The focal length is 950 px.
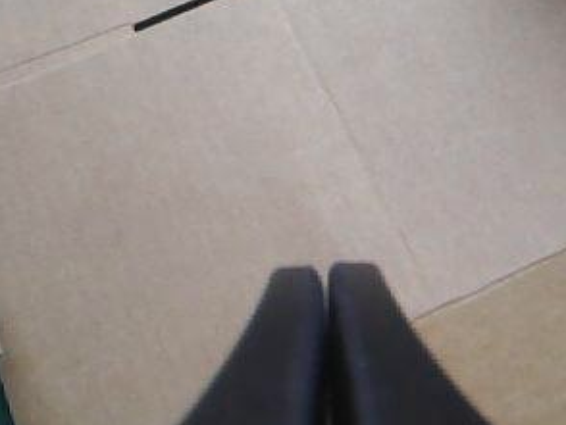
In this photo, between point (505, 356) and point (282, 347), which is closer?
point (282, 347)

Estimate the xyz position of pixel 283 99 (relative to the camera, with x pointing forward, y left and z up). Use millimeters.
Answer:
(254, 0, 30)

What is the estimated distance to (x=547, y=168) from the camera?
244 mm

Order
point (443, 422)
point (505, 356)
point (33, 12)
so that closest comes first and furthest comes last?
point (443, 422)
point (505, 356)
point (33, 12)

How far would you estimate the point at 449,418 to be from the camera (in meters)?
0.084

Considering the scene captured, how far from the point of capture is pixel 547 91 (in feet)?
0.819

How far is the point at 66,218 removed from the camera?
9.78 inches

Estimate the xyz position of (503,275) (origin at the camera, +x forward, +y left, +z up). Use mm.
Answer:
(237, -54, -15)

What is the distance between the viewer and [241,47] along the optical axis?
26.0 cm

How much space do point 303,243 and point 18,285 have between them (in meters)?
0.071

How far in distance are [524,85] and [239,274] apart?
3.56 inches

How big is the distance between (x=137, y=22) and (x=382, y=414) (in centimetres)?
20.0

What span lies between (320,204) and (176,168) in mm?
39

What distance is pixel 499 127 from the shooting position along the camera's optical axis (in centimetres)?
24.7

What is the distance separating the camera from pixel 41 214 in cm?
24.9

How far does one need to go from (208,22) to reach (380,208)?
72 mm

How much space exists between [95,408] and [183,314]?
29mm

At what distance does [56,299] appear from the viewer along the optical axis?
243 millimetres

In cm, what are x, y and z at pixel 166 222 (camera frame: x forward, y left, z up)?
(24.6, 3.0, -0.2)

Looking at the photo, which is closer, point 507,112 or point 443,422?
point 443,422

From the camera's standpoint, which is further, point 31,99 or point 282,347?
point 31,99

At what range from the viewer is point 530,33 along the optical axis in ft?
0.837

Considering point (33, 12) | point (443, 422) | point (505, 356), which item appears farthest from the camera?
point (33, 12)
